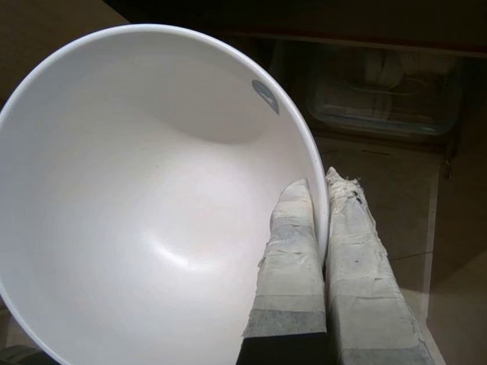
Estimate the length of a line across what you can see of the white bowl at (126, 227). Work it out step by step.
True size ~ 12.2 cm
Edge pixels: (36, 343), (256, 63)
Apparent size = sqrt((256 - 36)**2 + (343 - 63)**2) = 356 px
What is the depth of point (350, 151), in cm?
96.3
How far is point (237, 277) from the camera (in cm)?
16.1
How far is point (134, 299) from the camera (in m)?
0.153
